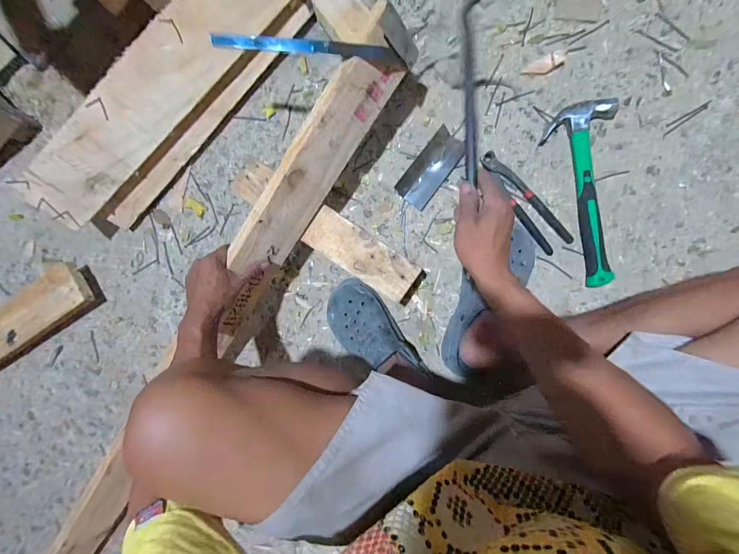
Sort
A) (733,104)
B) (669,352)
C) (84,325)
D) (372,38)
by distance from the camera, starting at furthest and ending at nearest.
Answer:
1. (84,325)
2. (733,104)
3. (372,38)
4. (669,352)

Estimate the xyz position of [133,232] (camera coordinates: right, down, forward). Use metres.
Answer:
(-0.540, -0.102, 0.781)

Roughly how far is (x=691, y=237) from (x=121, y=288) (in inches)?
46.10

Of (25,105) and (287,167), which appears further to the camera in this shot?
(25,105)

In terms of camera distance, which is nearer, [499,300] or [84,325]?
[499,300]

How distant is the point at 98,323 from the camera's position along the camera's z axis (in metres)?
0.791

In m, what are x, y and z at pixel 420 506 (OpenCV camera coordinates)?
(0.044, 0.202, 0.301)

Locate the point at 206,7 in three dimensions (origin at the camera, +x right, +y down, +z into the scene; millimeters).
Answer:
(-297, -493, 624)

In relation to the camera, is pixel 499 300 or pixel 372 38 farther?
pixel 372 38

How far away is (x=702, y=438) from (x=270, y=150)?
82.2cm

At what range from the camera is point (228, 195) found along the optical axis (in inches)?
29.56

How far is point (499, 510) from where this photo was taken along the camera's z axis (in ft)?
1.082

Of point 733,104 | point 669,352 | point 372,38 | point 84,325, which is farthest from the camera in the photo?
point 84,325

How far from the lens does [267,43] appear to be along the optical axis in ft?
2.246

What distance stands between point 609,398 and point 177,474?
398 millimetres

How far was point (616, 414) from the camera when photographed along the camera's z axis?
1.062 ft

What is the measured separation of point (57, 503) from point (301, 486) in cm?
92.6

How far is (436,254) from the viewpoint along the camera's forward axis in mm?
681

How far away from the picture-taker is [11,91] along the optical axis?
811 mm

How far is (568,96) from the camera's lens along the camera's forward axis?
631 millimetres

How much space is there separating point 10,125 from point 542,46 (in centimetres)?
117.6

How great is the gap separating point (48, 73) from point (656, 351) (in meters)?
1.341

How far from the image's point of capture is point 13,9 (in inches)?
31.00
